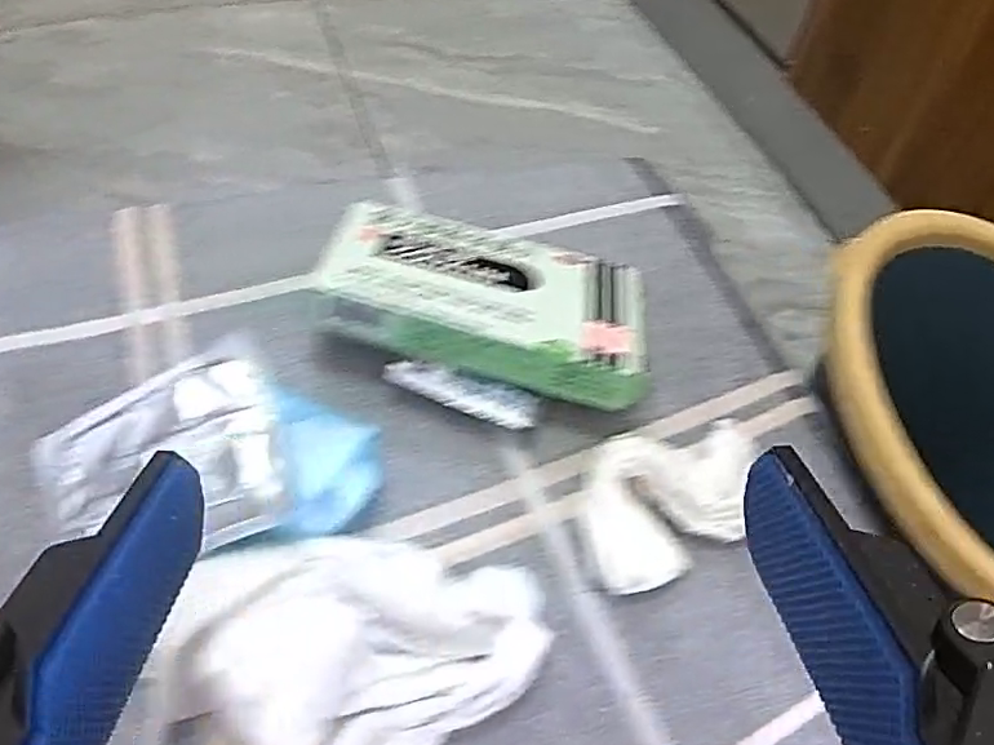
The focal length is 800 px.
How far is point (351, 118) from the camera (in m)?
0.786
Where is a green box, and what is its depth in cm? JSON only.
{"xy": [531, 314], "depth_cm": 30.6}
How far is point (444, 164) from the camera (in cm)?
76.2
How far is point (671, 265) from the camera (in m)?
0.376
